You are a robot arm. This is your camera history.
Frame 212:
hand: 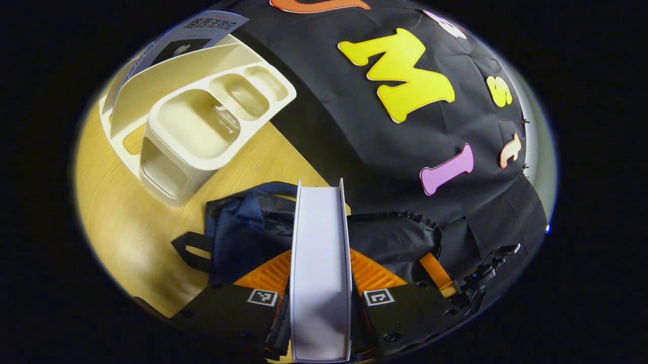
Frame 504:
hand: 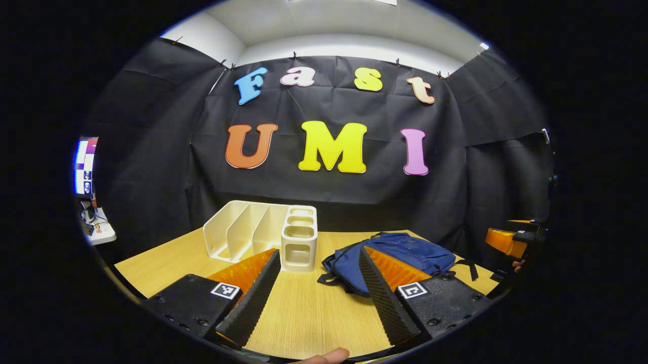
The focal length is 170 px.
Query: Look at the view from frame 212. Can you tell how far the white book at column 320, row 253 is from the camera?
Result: approximately 10.5 centimetres
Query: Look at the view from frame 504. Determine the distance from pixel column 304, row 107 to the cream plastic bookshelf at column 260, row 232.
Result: approximately 78.5 centimetres
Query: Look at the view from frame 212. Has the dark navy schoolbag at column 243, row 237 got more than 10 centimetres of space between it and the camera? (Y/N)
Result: Y
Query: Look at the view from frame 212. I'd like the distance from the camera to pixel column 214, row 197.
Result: approximately 23.7 centimetres
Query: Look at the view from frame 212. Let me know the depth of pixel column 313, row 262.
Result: approximately 9.9 centimetres
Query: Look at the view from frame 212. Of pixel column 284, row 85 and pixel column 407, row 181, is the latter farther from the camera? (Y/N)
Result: Y
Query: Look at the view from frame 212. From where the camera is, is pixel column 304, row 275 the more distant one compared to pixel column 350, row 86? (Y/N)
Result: N
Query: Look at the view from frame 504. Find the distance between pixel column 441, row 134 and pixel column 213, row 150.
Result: approximately 133.5 centimetres
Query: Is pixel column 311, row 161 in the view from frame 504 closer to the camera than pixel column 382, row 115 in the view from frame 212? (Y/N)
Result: N
